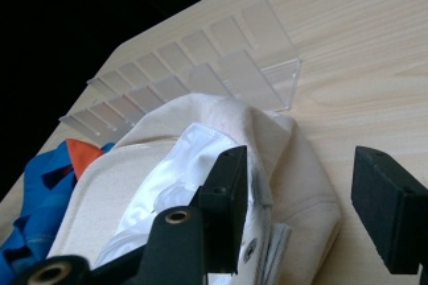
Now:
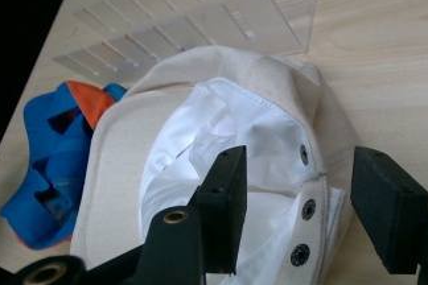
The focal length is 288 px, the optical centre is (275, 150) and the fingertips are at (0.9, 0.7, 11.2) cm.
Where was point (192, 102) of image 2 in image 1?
[173, 154]
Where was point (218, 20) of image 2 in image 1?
[203, 78]
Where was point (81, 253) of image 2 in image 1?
out of view
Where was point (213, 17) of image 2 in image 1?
[198, 75]
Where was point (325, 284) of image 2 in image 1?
out of view
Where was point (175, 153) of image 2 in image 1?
[151, 208]
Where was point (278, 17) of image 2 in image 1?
[260, 79]
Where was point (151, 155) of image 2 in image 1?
[127, 209]
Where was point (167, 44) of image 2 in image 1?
[160, 103]
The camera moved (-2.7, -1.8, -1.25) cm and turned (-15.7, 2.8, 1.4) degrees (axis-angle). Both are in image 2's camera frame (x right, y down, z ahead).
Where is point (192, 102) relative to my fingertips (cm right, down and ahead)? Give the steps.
In image 1: (173, 154)
Lens distortion: small
With the camera's turn undone = (173, 154) rotated by (15.7, -2.8, -1.4) degrees = (152, 75)
Shift in x = 152 - 192 = -40 px
Pixels from centre = 152 - 275 = -123 px
Depth = (focal length * move right - pixels from centre * move ahead) / shift = (288 * (-2.7) - (-123) * (-1.25)) / (-40) = (-777.6 - 153.75) / (-40) = -931.35 / (-40) = 23.3 cm
Right of the camera = (x - centre x) * depth / focal length = (192 - 275) * 23.3 / 288 = -6.7 cm
Down from the camera = (y - centre y) * depth / focal length = (102 - 150) * 23.3 / 288 = -3.9 cm
From the fingertips = (right, down, depth) - fingertips = (-6.7, -3.9, 23.3) - (0.9, 0.7, 11.2) = (-7.6, -4.6, 12.1) cm
Between the fingers? no
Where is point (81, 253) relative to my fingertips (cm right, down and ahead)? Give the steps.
In image 1: out of view, so can't triangulate
Depth by eye: about 24.4 cm
Right of the camera: about -16.7 cm
Down from the camera: about 8.9 cm
From the fingertips = (right, down, depth) - fingertips = (-16.7, 8.9, 24.4) - (0.9, 0.7, 11.2) = (-17.6, 8.2, 13.2) cm
Between the fingers? no
